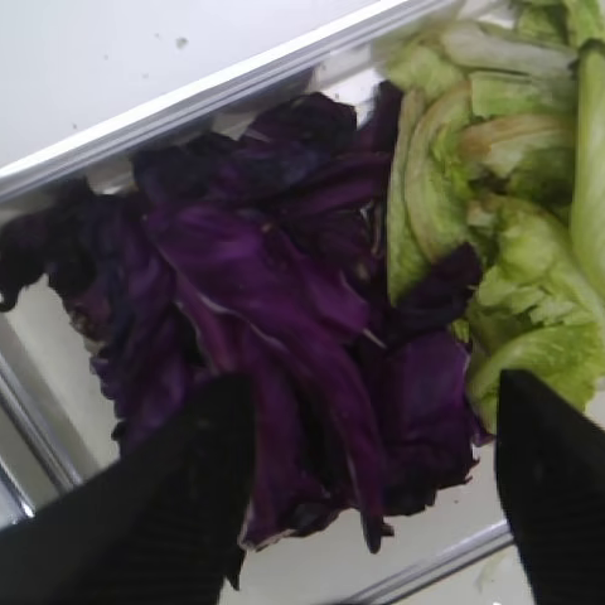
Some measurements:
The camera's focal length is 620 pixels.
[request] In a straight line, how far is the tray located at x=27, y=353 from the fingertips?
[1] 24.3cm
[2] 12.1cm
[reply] 2
